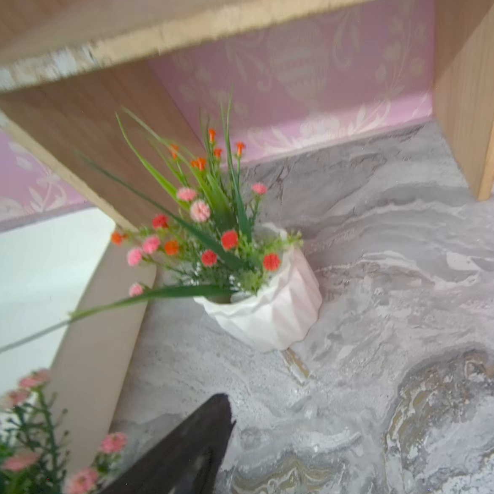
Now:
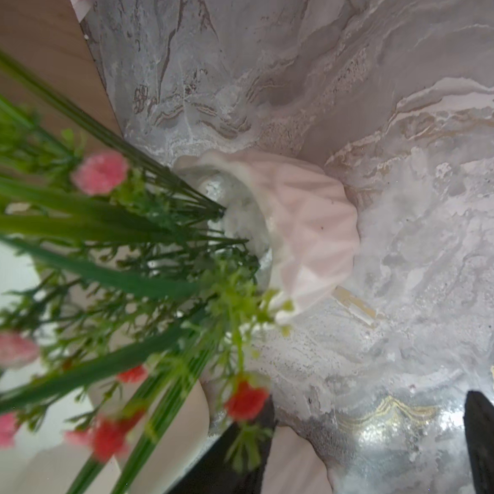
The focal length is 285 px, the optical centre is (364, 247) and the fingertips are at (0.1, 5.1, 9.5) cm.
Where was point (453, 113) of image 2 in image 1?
[390, 265]
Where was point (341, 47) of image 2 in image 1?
[343, 225]
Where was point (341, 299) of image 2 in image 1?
[287, 358]
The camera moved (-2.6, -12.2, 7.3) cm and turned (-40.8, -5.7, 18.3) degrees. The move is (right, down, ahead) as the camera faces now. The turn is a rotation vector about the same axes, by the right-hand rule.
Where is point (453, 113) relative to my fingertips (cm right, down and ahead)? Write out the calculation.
Match in image 1: (390, 265)
Lens distortion: small, but non-square pixels can throw off triangulation
Estimated depth ≈ 16.4 cm
Right of the camera ≈ 5.1 cm
Down from the camera ≈ -7.2 cm
Offset = (right, down, depth) - fingertips = (5.1, -7.2, 16.4) - (0.1, 5.1, 9.5) = (5.0, -12.3, 6.9) cm
Between the fingers? no
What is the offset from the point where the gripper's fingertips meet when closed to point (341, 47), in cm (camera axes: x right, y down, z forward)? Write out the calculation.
Match in image 1: (343, 225)
Lens distortion: small, but non-square pixels can throw off triangulation
Estimated depth ≈ 18.0 cm
Right of the camera ≈ -1.5 cm
Down from the camera ≈ -11.8 cm
Offset = (right, down, depth) - fingertips = (-1.5, -11.8, 18.0) - (0.1, 5.1, 9.5) = (-1.6, -16.9, 8.5) cm
Between the fingers? no
